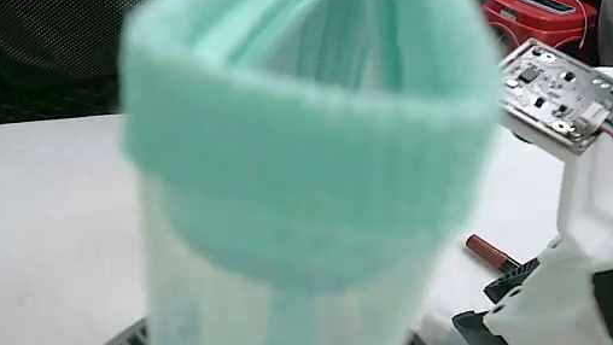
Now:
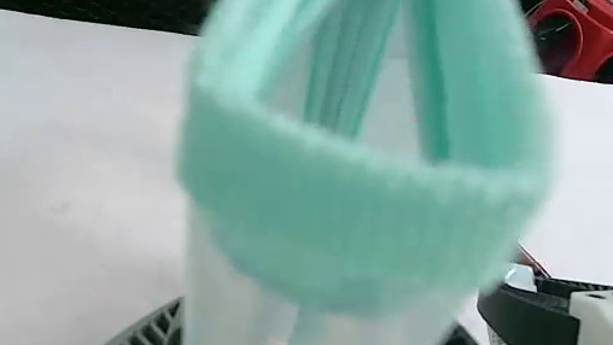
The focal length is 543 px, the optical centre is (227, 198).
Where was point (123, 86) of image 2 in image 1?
[77, 175]
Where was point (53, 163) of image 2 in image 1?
[16, 263]
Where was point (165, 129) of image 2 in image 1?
[123, 206]
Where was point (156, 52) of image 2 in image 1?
[105, 137]
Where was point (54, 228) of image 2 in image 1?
[23, 326]
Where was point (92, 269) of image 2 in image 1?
out of view
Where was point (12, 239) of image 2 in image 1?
out of view
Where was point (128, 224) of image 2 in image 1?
[97, 307]
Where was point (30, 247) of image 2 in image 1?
out of view
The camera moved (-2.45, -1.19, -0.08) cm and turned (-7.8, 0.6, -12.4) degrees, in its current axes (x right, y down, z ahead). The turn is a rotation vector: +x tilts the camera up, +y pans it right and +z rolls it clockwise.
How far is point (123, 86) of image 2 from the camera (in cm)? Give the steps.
In image 1: (77, 175)
Lens distortion: small
Without the rotation = (77, 175) rotated by (7.8, -0.6, 12.4) degrees = (85, 67)
Parallax in x = 85 - 123 = -38 px
Pixels from centre = 85 - 227 = -142 px
Depth = (focal length * move right - pixels from centre * move ahead) / parallax = (543 * (-2.45) - (-142) * (-0.08)) / (-38) = (-1330.35 - 11.36) / (-38) = -1341.71 / (-38) = 35.3 cm
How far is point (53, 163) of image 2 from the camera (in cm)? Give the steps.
In image 1: (16, 263)
Lens distortion: small
Without the rotation = (16, 263) rotated by (7.8, -0.6, 12.4) degrees = (9, 142)
Parallax in x = 9 - 53 = -44 px
Pixels from centre = 9 - 227 = -218 px
Depth = (focal length * move right - pixels from centre * move ahead) / parallax = (543 * (-2.45) - (-218) * (-0.08)) / (-44) = (-1330.35 - 17.44) / (-44) = -1347.79 / (-44) = 30.6 cm
